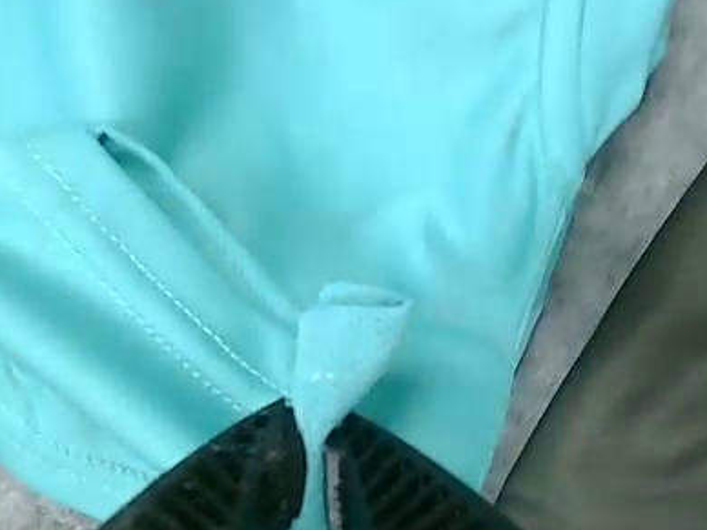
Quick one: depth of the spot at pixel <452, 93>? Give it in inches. ~7.9 in
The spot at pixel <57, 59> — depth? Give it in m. ~0.193 m
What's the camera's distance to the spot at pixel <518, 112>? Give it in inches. ~7.9 in
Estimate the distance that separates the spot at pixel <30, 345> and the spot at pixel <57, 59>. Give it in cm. ~6.5 cm
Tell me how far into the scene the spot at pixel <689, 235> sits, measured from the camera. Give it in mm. ~202 mm
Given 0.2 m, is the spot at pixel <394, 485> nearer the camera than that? yes
